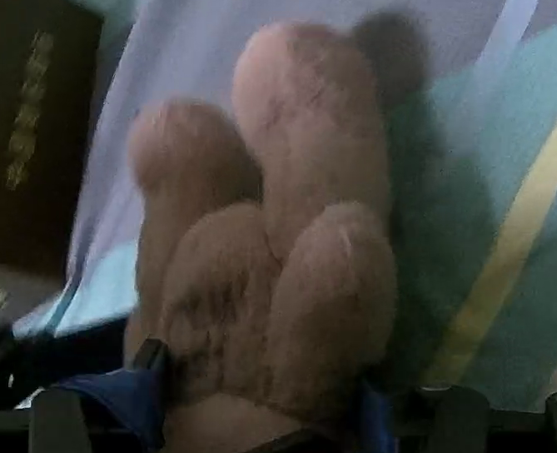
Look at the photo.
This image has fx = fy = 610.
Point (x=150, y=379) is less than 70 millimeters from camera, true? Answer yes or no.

No

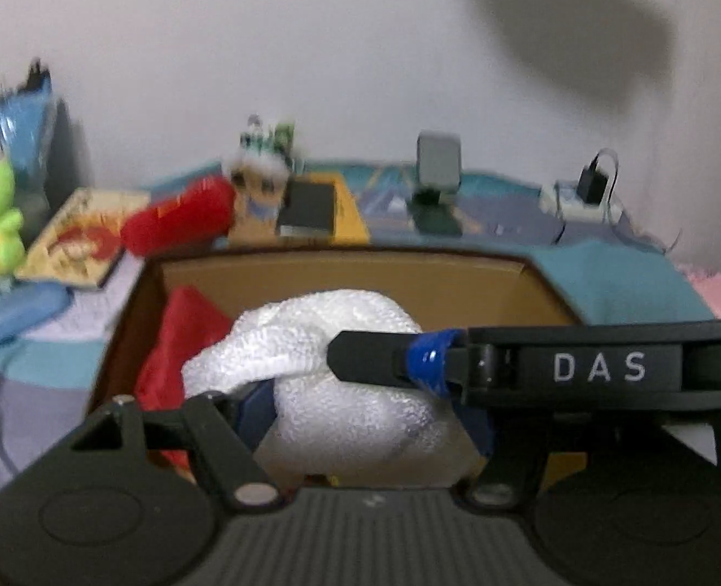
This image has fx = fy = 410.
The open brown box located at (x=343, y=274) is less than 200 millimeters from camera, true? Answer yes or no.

No

